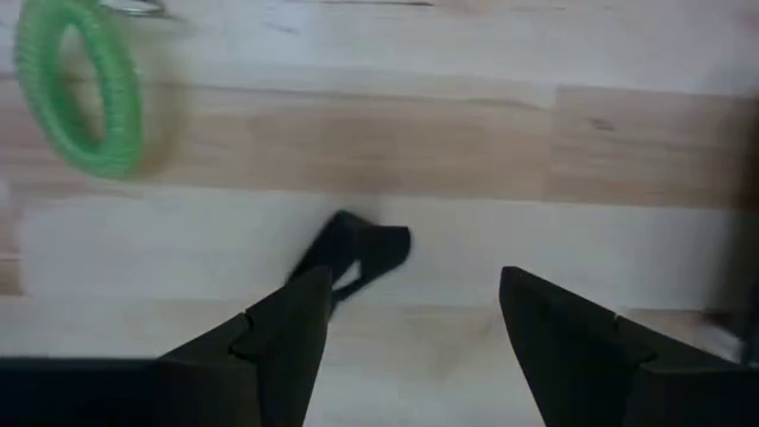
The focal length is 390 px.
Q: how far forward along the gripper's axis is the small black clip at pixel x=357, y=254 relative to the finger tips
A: 34 mm
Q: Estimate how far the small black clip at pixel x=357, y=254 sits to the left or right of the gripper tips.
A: 19 mm left
